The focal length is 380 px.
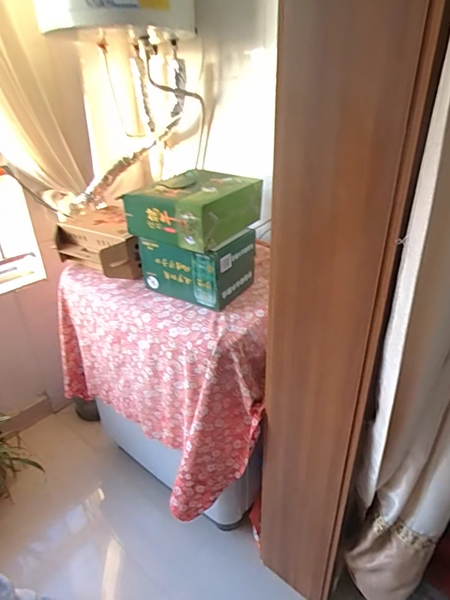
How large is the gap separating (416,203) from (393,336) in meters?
0.235

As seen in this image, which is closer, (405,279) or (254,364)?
(405,279)

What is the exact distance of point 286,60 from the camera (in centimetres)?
62.3

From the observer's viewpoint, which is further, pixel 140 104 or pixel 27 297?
pixel 27 297

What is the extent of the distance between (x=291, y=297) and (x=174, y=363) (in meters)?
0.412

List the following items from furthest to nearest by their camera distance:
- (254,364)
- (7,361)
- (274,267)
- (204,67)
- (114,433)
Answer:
1. (114,433)
2. (7,361)
3. (204,67)
4. (254,364)
5. (274,267)

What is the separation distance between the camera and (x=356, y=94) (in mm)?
572

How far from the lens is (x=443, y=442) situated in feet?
2.633

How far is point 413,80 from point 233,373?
710mm

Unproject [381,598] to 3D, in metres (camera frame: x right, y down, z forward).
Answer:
(0.444, 0.846, 1.072)

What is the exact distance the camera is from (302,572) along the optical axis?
44.93 inches

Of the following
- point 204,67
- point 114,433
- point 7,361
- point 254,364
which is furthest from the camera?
point 114,433

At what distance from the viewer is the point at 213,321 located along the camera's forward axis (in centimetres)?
98.8

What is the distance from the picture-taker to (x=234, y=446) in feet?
3.559

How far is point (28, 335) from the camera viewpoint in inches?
63.16

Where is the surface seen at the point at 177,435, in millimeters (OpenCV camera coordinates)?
(-147, 422, 1177)

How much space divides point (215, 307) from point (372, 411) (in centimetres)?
46.3

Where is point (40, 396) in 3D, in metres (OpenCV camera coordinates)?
(-0.879, 0.461, 1.807)

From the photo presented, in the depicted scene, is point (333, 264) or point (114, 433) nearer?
point (333, 264)

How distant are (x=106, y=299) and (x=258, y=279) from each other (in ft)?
1.542

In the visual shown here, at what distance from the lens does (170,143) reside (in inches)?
56.90

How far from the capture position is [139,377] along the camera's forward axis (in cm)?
116.6

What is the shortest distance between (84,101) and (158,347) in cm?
138.4
